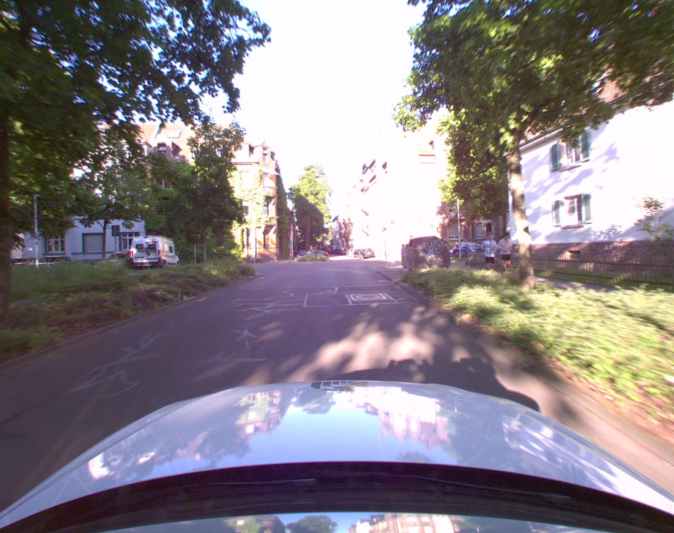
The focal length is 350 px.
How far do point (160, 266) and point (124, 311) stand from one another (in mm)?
17541

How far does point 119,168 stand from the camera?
285 inches

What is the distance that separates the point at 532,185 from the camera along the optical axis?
1943cm

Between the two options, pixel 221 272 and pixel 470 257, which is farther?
pixel 470 257

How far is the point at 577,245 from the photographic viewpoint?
16702 millimetres

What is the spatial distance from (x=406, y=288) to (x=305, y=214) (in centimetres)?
5664

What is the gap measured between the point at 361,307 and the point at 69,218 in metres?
24.6

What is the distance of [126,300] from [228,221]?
954cm

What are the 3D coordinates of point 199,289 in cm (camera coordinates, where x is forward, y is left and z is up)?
(1255, 490, -77)

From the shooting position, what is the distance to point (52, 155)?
6.87 meters

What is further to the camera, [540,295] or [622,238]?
[622,238]

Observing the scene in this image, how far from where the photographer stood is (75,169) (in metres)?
7.61

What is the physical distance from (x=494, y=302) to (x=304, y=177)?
203 feet

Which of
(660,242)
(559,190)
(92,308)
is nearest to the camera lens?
(92,308)

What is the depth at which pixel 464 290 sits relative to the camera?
7934mm

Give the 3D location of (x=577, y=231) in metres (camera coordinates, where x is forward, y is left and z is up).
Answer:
(16.70, -11.31, 1.64)

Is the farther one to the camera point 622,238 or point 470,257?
point 470,257

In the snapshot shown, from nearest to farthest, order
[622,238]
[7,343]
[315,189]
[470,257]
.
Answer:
1. [7,343]
2. [622,238]
3. [470,257]
4. [315,189]

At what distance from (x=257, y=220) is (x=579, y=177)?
104 feet

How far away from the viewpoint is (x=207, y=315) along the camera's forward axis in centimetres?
864

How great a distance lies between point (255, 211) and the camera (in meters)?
40.2

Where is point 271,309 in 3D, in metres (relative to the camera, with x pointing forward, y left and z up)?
(9.08, 1.68, -1.08)

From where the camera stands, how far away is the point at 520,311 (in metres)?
5.64
